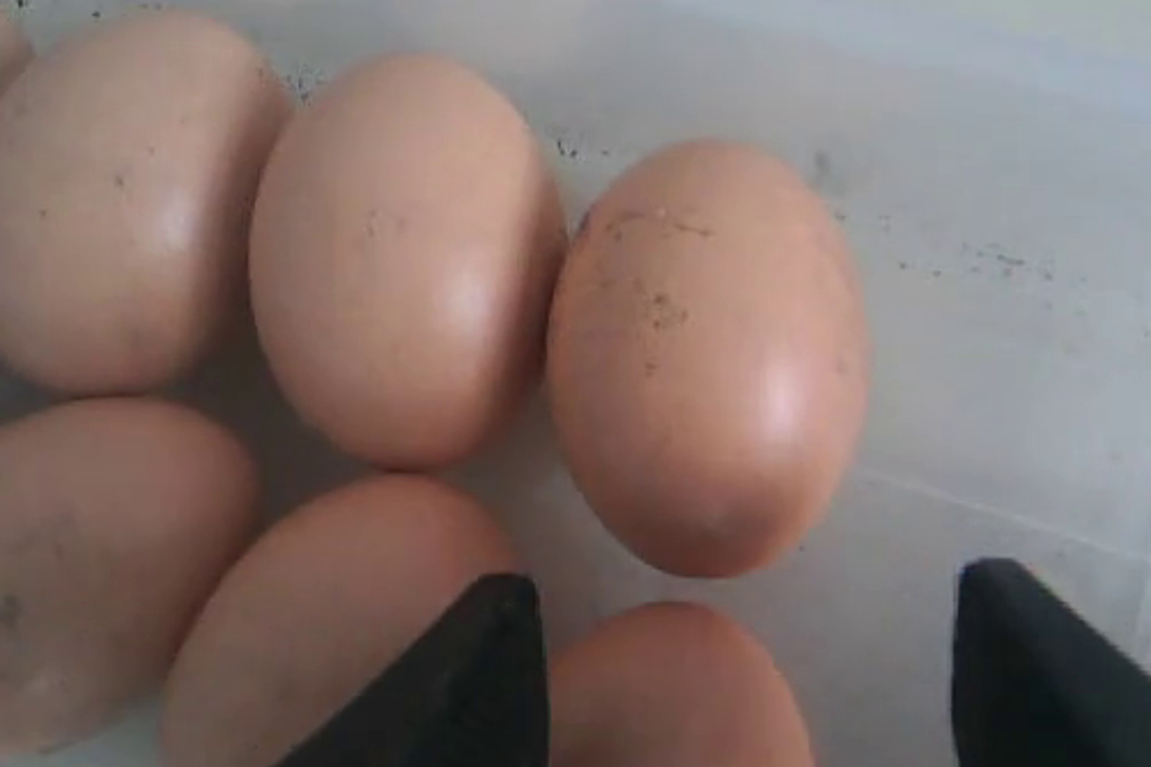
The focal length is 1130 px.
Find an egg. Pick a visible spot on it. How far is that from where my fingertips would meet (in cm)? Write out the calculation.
Where the fingertips would meet: pixel (747, 654), depth ≈ 12.0 cm
Egg: pixel (410, 226), depth ≈ 13.9 cm
Forward = object depth − fingertip depth = 13.9 − 12.0 = 1.9 cm
Right of the fingertips ≈ -4.1 cm
Down from the fingertips ≈ -4.7 cm
Distance = √(forward² + right² + down²) = √(1.9² + (-4.1)² + (-4.7)²) = 6.5 cm
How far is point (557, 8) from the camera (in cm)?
19.8
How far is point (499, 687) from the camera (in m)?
0.10
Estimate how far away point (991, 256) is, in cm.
18.2
